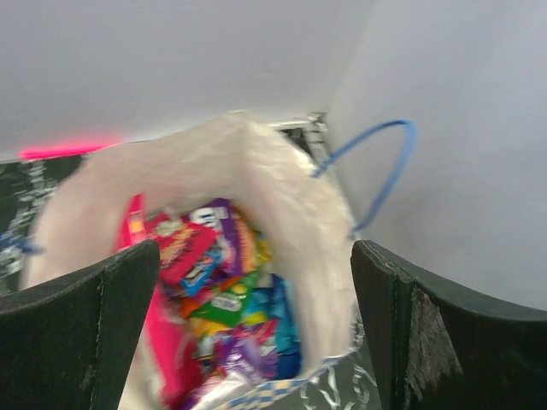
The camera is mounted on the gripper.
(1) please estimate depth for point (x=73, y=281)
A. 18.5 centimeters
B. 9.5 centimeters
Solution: B.
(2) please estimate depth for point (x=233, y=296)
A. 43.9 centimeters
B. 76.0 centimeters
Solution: A.
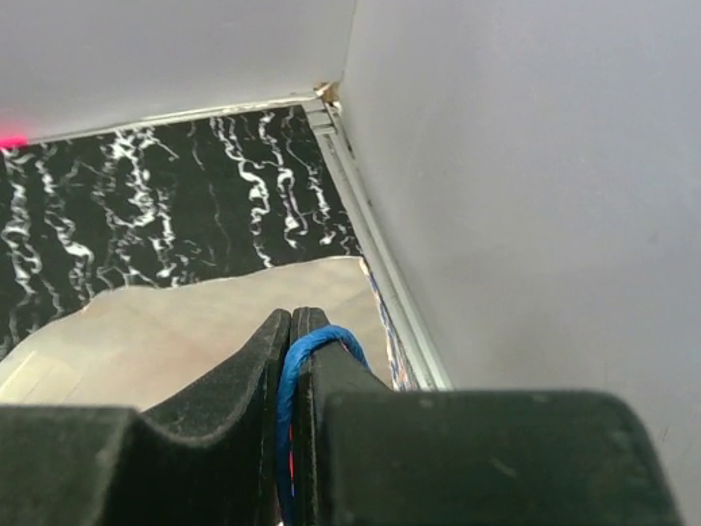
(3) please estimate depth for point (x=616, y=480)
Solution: 3.2 centimeters
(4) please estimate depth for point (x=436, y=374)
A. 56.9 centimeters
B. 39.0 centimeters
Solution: A.
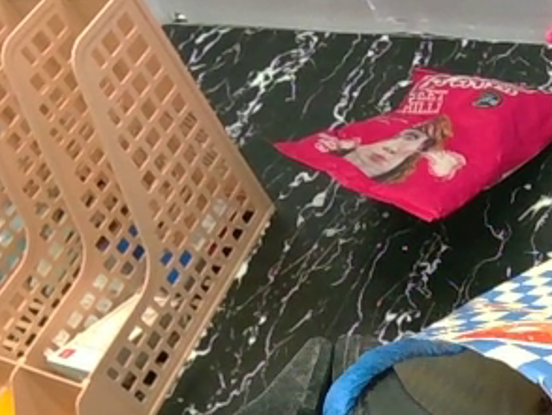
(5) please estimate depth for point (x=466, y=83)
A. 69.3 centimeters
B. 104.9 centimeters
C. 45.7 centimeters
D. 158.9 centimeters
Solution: A.
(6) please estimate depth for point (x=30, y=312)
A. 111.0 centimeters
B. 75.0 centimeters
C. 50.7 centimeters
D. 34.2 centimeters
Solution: B.
